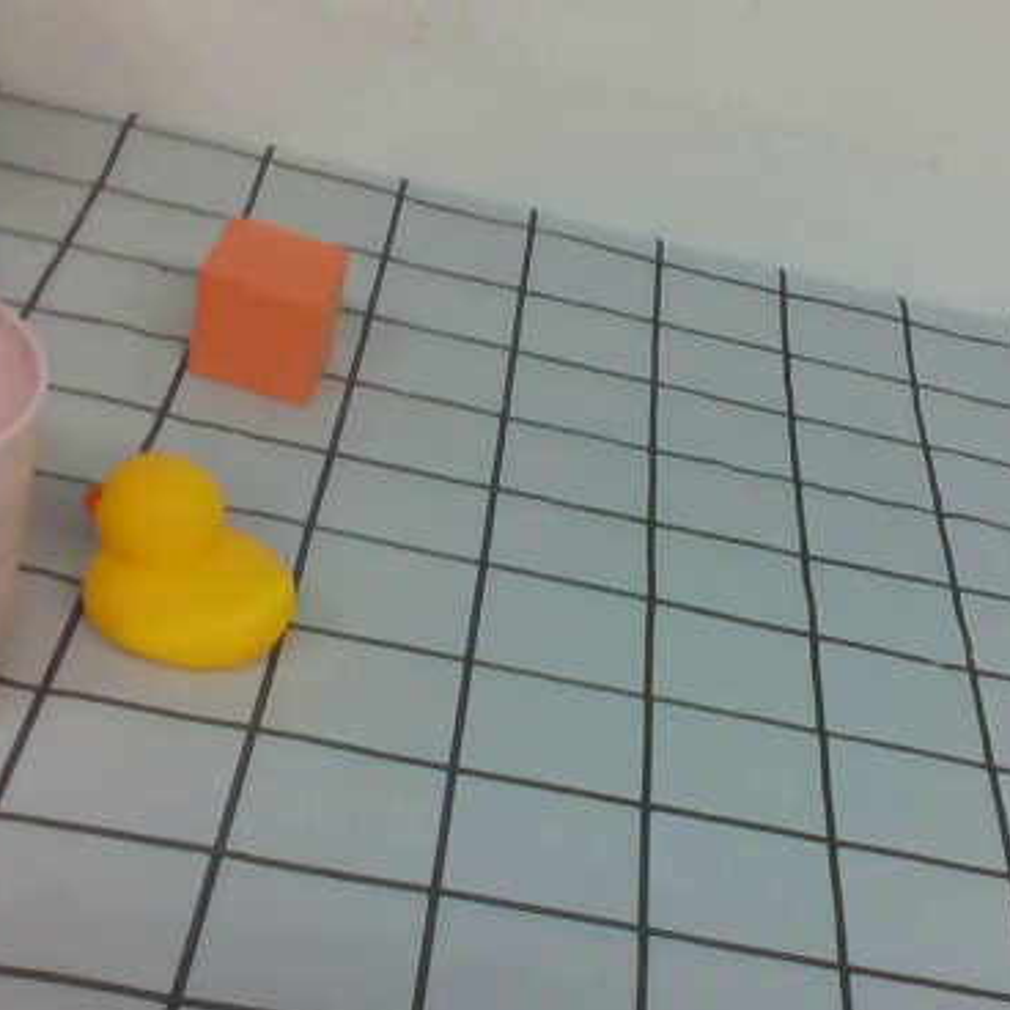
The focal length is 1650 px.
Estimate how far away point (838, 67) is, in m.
0.509
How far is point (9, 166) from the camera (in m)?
0.476
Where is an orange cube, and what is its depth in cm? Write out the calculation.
Location: (273, 281)
Endpoints: (242, 386), (289, 231)
Span in the image = sqrt((289 - 242)^2 + (386 - 231)^2) = 162 px
True span: about 4.2 cm
Distance = focal length * true span / span in the image = 1650 * 4.2 / 162 = 42.8 cm
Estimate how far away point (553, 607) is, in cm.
41.0
